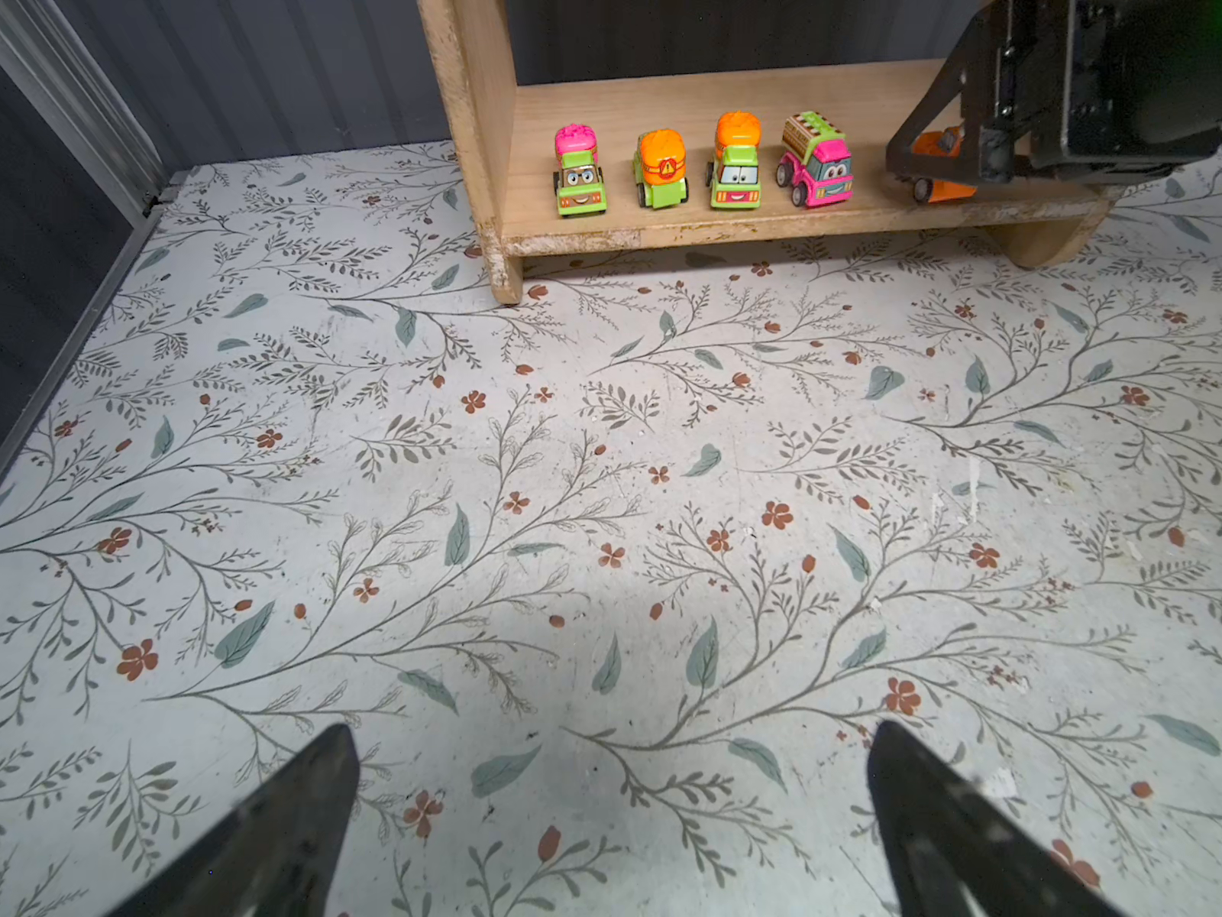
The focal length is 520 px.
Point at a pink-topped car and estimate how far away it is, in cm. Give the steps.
Position in the image: (817, 154)
Edges: (814, 111), (814, 206)
Span in the image = 206 − 111 = 95 px
Actual span ≈ 5.4 cm
Depth = focal length × actual span ÷ span in the image = 520 × 5.4 ÷ 95 = 29.6 cm
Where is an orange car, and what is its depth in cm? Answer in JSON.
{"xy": [939, 141], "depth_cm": 28.5}
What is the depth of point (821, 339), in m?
0.353
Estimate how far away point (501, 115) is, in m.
0.343
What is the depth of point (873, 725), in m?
0.227
